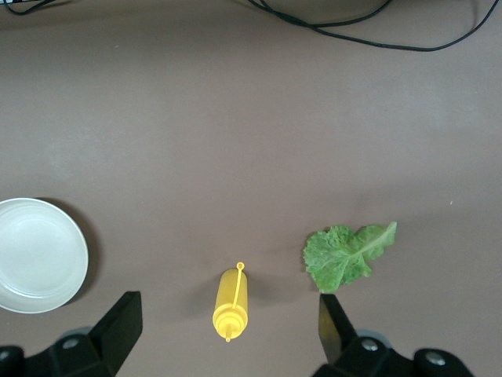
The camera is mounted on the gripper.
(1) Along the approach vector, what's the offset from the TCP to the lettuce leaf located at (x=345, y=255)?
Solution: 35.6 cm forward.
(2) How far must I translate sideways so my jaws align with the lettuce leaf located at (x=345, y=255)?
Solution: It comes to 17.6 cm right.
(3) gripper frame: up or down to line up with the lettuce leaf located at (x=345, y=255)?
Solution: Move down.
